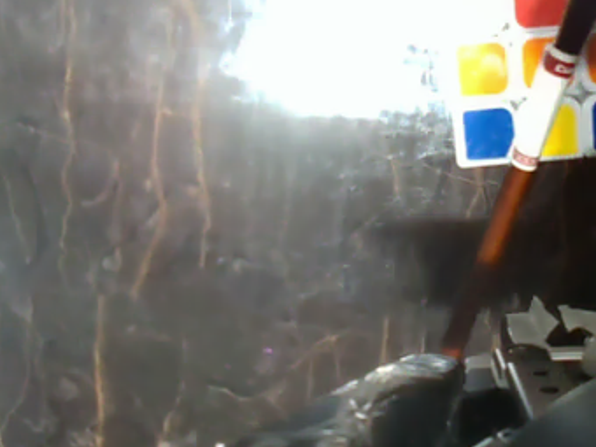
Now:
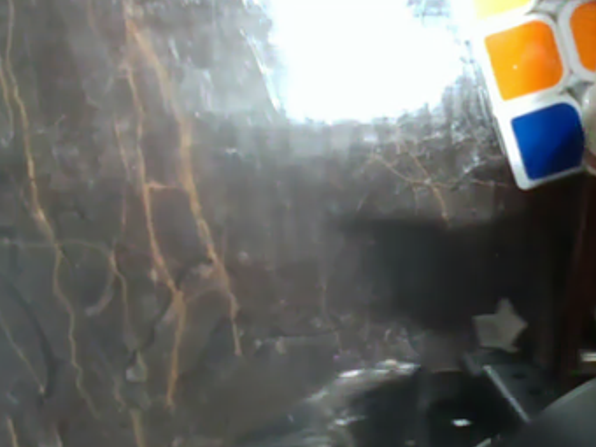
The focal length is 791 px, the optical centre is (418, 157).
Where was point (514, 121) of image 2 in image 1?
[465, 114]
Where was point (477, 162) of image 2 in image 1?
[431, 151]
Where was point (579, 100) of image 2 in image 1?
[515, 109]
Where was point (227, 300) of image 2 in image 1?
[202, 218]
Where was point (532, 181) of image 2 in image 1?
[469, 162]
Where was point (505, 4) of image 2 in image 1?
[479, 26]
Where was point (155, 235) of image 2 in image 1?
[156, 153]
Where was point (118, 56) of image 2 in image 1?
[162, 2]
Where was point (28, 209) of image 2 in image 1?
[57, 108]
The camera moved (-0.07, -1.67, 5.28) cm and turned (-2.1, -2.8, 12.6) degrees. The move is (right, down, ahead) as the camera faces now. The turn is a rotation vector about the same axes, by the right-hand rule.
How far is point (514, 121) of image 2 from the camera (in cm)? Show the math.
Match in image 1: (465, 114)
Lens distortion: small
Corrected for the turn = (465, 114) rotated by (2.1, 2.8, -12.6) degrees = (490, 71)
Parallax in y = 71 - 121 = -50 px
Pixels from centre = 71 - 157 = -86 px
Depth = (focal length · move down - pixels from centre · move ahead) / parallax = (791 · (-1.67) - (-86) · 5.28) / (-50) = (-1320.97 - (-454.08)) / (-50) = -866.89 / (-50) = 17.3 cm
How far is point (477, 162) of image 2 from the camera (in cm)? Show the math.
Match in image 1: (431, 151)
Lens distortion: small
Corrected for the turn = (431, 151) rotated by (2.1, 2.8, -12.6) degrees = (465, 115)
Parallax in y = 115 - 162 = -47 px
Pixels from centre = 115 - 157 = -42 px
Depth = (focal length · move down - pixels from centre · move ahead) / parallax = (791 · (-1.67) - (-42) · 5.28) / (-47) = (-1320.97 - (-221.76)) / (-47) = -1099.21 / (-47) = 23.4 cm
